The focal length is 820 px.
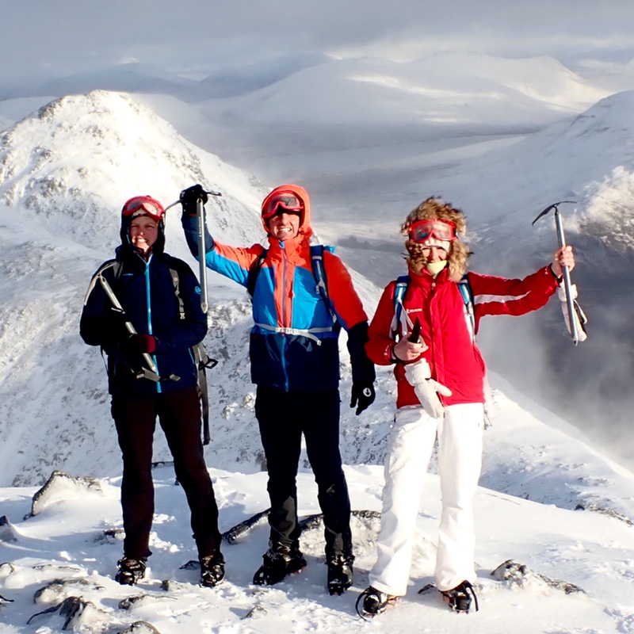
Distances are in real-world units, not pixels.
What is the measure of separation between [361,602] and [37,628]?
7.64 feet

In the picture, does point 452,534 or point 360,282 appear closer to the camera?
point 452,534

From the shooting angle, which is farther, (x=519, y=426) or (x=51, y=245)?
(x=51, y=245)

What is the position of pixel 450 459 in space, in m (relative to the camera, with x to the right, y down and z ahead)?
(0.99, 1.06, 6.07)

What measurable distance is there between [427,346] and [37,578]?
142 inches

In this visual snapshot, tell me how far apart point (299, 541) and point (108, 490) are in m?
3.62

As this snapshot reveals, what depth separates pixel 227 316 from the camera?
3425cm

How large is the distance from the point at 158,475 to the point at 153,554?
4040mm

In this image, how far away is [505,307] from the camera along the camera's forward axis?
6363mm

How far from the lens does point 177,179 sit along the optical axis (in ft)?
244

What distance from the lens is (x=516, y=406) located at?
92.5ft

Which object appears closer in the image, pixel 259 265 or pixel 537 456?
pixel 259 265

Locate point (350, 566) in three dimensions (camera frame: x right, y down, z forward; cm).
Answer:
(27, 198, 650)

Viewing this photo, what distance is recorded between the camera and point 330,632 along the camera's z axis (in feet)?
18.7

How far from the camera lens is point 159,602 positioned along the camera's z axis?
6035 mm

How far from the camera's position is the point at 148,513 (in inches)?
260

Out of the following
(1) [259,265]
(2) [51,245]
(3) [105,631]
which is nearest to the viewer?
(3) [105,631]

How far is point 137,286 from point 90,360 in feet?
110

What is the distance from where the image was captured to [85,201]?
61812 mm

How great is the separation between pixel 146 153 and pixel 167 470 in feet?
209

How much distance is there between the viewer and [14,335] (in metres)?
41.8

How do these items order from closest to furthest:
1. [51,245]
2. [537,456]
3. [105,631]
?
[105,631]
[537,456]
[51,245]

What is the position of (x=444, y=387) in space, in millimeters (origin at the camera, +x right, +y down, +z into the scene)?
(943, 517, 6027)
